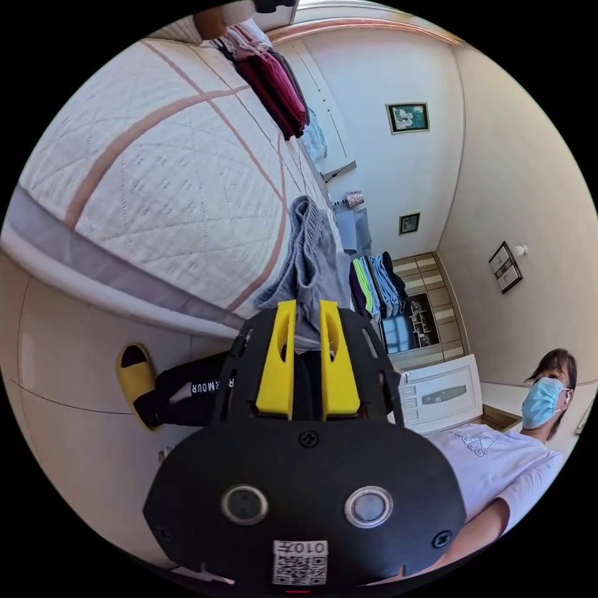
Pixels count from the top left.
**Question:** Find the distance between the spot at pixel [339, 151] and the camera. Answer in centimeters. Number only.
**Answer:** 165

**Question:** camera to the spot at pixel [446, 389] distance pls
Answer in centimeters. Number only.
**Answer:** 161

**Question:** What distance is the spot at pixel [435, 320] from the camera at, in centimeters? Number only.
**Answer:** 328

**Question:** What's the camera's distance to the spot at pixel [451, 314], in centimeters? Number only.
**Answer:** 311

